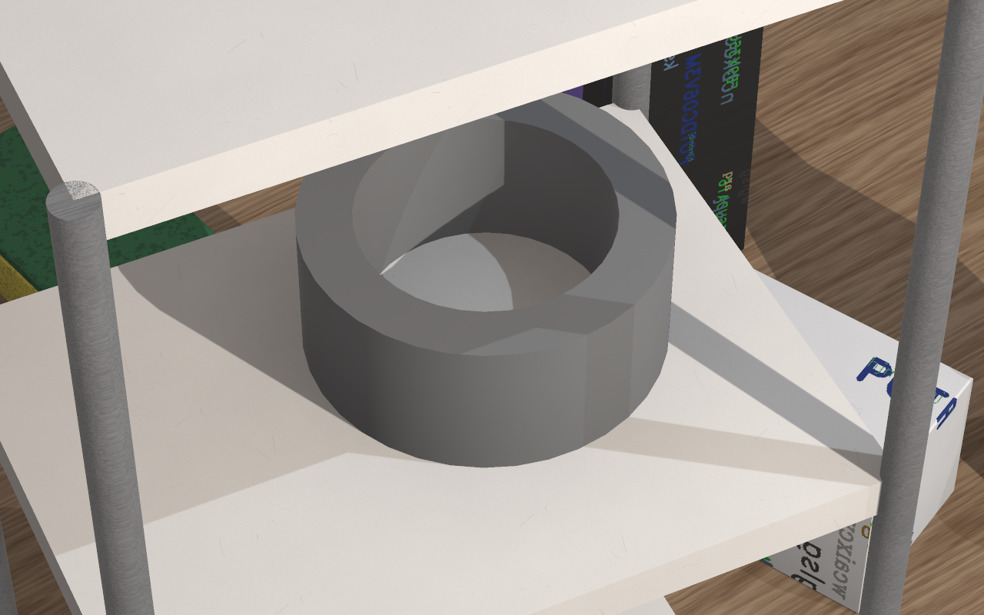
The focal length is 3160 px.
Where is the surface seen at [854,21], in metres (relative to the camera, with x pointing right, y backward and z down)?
(0.155, -1.355, -0.122)

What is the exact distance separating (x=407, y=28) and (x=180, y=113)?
0.06 meters

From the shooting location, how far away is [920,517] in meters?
1.16

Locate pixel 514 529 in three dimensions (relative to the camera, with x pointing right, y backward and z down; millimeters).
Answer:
(6, -883, 62)

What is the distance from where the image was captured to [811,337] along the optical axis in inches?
45.10

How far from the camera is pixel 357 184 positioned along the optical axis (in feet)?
2.97

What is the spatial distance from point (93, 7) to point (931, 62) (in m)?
0.68

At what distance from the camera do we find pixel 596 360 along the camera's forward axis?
34.59 inches

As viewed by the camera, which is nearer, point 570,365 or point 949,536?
point 570,365

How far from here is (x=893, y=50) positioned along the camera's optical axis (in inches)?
52.88

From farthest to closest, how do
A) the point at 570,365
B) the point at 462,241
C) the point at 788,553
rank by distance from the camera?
1. the point at 788,553
2. the point at 462,241
3. the point at 570,365

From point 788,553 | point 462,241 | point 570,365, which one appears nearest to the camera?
point 570,365

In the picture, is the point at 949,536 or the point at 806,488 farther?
the point at 949,536

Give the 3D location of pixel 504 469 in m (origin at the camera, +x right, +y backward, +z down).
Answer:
(0.004, -0.898, 0.046)

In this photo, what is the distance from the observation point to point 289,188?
1.29m

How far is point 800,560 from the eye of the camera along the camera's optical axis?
3.750 ft

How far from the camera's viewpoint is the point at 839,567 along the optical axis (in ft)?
3.71

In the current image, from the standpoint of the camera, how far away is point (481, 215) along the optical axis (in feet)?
3.13

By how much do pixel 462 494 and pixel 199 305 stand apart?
0.349ft

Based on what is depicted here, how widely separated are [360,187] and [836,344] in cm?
28.9

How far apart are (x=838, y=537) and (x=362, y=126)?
0.46 m

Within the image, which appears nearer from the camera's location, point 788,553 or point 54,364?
point 54,364

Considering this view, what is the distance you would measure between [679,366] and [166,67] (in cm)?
26.4
